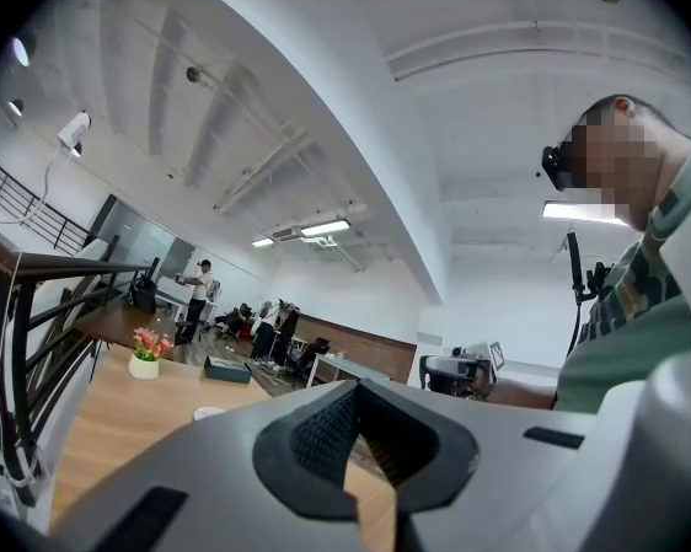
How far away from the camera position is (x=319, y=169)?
9.137 ft

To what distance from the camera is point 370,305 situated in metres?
3.854

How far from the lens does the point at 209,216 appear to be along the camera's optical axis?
5.096 meters

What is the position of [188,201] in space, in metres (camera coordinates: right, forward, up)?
(-4.742, 4.573, 2.326)

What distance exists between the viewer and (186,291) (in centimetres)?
279.5

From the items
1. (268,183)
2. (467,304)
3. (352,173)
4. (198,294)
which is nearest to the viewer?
(352,173)

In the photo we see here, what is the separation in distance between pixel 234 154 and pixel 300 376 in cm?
470.2

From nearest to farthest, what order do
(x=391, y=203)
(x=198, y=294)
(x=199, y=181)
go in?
(x=391, y=203) < (x=198, y=294) < (x=199, y=181)

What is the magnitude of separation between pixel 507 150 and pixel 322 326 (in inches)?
183.82

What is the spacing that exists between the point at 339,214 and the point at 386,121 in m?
2.392

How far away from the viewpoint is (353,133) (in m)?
0.908

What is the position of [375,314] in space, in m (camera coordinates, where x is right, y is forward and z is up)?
(0.612, 3.701, -0.778)

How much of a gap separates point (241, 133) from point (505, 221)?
4.392m

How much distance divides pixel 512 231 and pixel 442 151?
1641mm

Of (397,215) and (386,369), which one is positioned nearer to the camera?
(397,215)

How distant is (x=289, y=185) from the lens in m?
3.341

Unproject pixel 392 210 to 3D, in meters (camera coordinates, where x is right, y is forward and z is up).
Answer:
(0.345, 1.317, 0.485)

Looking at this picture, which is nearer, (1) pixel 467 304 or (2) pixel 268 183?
(1) pixel 467 304

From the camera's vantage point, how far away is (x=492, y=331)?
224.4cm

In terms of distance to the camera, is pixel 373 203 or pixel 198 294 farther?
pixel 198 294

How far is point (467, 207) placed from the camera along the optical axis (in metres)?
2.272

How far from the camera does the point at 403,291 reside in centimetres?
352.4

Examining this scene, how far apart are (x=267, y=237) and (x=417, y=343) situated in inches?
166.30
